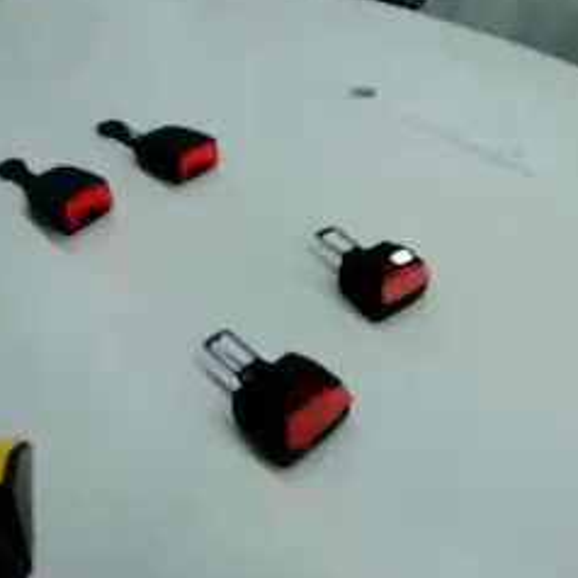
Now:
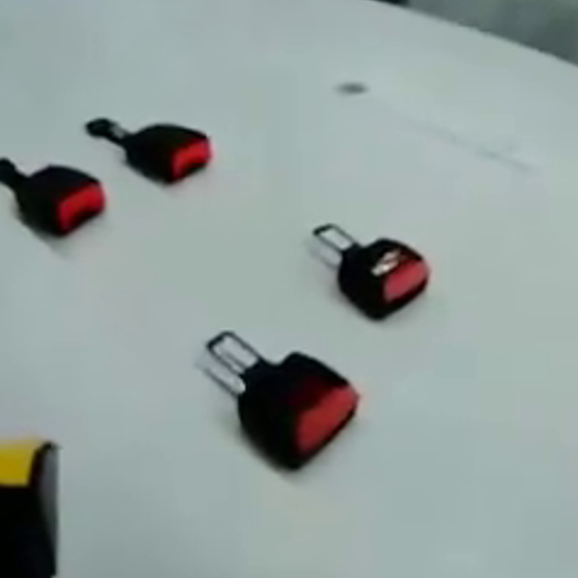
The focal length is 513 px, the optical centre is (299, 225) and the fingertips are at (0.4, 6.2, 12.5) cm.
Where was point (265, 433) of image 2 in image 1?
[259, 432]
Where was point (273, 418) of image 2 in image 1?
[267, 417]
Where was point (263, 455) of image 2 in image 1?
[256, 453]
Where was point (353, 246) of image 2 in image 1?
[354, 249]
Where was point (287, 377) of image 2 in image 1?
[282, 376]
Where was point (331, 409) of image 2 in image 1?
[323, 409]
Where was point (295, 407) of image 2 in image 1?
[288, 406]
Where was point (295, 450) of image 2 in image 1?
[286, 449]
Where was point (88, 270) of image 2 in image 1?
[93, 269]
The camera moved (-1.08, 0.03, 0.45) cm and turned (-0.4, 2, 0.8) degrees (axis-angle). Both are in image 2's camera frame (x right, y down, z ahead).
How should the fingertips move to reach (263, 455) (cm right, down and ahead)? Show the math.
Match in image 1: (256, 453)
Lens distortion: significant, but it mostly cancels in the depth
Corrected for the turn = (256, 453) rotated by (0.4, -2, -0.8) degrees = (241, 450)
Shift in x = 241 - 263 = -22 px
Pixels from centre = 241 - 299 = -58 px
Depth = (focal length × move right - pixels from centre × move ahead) / shift = (513 × (-1.08) - (-58) × 0.45) / (-22) = (-554.04 - (-26.1)) / (-22) = -527.94 / (-22) = 24.0 cm
Right of the camera ≈ -1.8 cm
Down from the camera ≈ 11.6 cm
Offset = (right, down, depth) - fingertips = (-1.8, 11.6, 24.0) - (0.4, 6.2, 12.5) = (-2.2, 5.4, 11.5) cm
If I closed now, would that point be between the fingertips? no
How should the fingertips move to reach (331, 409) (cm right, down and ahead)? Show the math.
Match in image 1: (323, 409)
Lens distortion: small
Corrected for the turn = (323, 409) rotated by (0.4, -2, -0.8) degrees = (308, 405)
Shift in x = 308 - 331 = -23 px
Pixels from centre = 308 - 299 = 9 px
Depth = (focal length × move right - pixels from centre × move ahead) / shift = (513 × (-1.08) - 9 × 0.45) / (-23) = (-554.04 - 4.05) / (-23) = -558.09 / (-23) = 24.3 cm
Right of the camera ≈ 1.6 cm
Down from the camera ≈ 9.1 cm
Offset = (right, down, depth) - fingertips = (1.6, 9.1, 24.3) - (0.4, 6.2, 12.5) = (1.2, 2.9, 11.8) cm
If I closed now, would that point be between the fingertips? no
